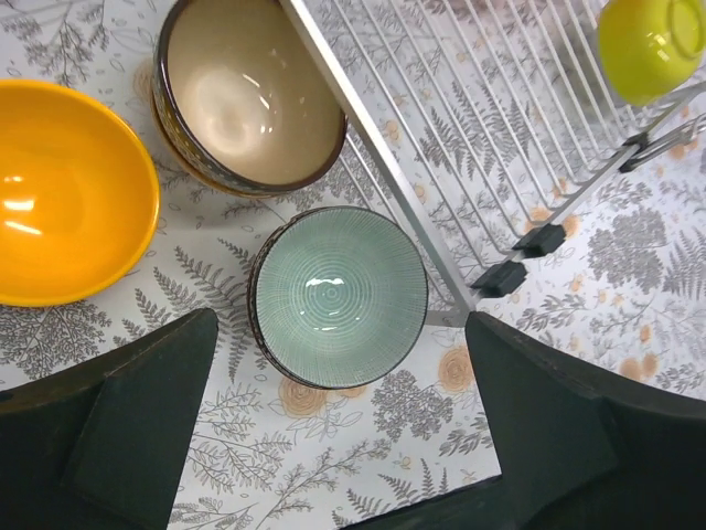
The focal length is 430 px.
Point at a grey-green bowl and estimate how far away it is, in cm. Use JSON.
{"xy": [339, 296], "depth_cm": 29.2}
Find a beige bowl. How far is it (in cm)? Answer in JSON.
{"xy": [248, 93], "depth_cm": 27.3}
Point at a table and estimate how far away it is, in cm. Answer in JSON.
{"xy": [618, 254], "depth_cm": 49.7}
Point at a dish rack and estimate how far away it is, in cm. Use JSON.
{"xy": [463, 123], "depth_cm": 40.2}
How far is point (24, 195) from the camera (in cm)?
23.5
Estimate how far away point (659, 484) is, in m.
0.061
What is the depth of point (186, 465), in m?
0.292
